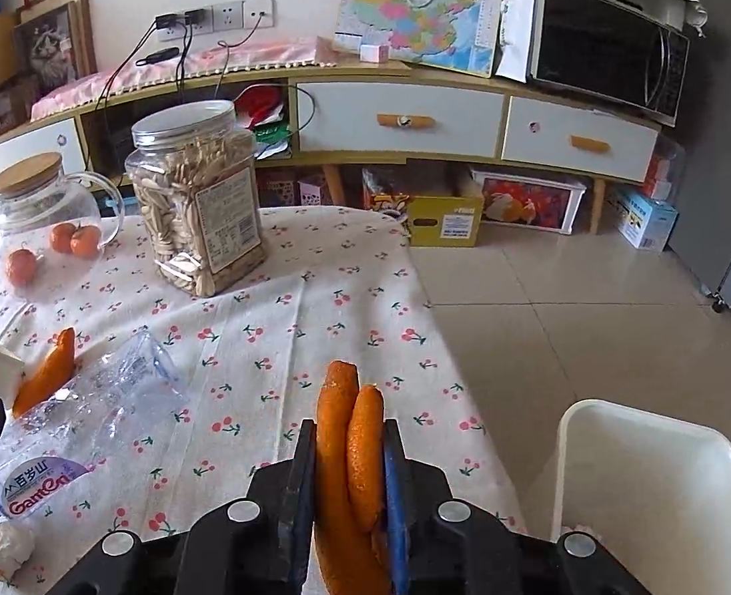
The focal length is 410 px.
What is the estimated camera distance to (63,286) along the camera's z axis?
34.5cm

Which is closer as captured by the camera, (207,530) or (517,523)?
(207,530)

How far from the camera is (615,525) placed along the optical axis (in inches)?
15.25

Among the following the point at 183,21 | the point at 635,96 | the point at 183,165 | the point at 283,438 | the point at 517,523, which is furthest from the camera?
the point at 183,21

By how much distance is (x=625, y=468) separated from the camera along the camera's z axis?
334 millimetres

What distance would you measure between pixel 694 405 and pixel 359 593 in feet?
2.888

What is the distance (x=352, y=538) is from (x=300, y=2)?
1200 millimetres

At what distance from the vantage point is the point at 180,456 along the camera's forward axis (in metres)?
0.218

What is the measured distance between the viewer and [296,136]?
879 mm

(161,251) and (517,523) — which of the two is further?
(161,251)

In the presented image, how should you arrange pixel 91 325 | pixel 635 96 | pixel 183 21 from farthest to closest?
1. pixel 183 21
2. pixel 635 96
3. pixel 91 325

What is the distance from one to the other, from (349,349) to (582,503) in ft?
1.130

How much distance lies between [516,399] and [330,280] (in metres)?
0.450

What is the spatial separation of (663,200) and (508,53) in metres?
0.665

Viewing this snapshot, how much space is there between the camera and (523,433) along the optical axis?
59.4 cm

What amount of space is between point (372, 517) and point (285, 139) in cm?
89.2

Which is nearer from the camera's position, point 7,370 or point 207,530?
point 207,530

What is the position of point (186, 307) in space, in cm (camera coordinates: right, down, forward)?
(-14.8, 0.6, 32.0)

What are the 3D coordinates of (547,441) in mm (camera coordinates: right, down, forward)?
(294, 223, 583)

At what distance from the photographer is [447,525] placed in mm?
69

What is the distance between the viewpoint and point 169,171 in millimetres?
276

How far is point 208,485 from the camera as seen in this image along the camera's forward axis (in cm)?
20.5

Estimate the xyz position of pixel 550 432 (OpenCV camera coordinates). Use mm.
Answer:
(303, 212, 594)
